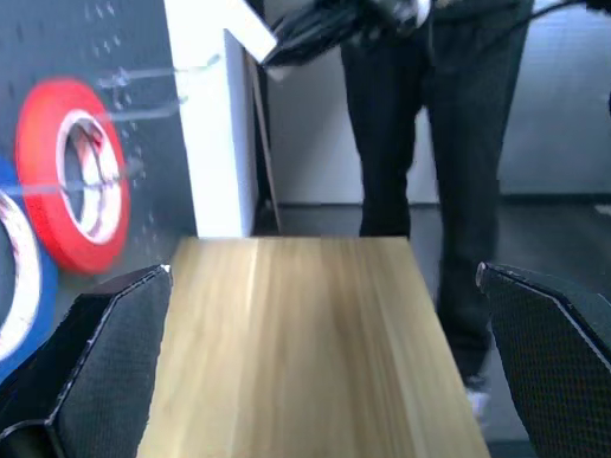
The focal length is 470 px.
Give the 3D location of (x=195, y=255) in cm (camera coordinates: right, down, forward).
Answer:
(-13.4, 3.2, 56.2)

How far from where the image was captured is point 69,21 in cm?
31.7

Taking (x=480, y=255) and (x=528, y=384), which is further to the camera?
(x=480, y=255)

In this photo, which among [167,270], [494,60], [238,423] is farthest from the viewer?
[494,60]

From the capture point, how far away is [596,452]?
0.221ft

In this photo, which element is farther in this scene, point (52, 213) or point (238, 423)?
point (238, 423)

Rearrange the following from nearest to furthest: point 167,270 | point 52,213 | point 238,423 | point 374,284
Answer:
point 167,270 < point 52,213 < point 238,423 < point 374,284

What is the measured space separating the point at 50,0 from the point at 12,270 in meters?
0.180

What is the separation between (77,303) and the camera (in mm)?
76

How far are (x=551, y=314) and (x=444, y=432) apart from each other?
315 mm

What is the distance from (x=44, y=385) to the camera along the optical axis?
0.198 ft

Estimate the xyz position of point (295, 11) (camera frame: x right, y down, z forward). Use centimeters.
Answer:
(-0.9, -17.5, 37.7)

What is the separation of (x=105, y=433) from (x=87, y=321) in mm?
17

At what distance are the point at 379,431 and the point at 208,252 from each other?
0.303m

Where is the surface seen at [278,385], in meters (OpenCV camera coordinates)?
(-0.023, 0.133, 0.392)

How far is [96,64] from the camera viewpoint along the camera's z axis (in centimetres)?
35.9

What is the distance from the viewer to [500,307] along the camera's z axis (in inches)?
3.89

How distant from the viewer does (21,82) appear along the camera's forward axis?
258 millimetres

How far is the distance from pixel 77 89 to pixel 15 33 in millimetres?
45

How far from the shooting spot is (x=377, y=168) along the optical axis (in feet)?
3.657

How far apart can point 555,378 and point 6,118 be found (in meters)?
0.274

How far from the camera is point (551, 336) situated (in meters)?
0.079

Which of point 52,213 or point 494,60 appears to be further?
point 494,60
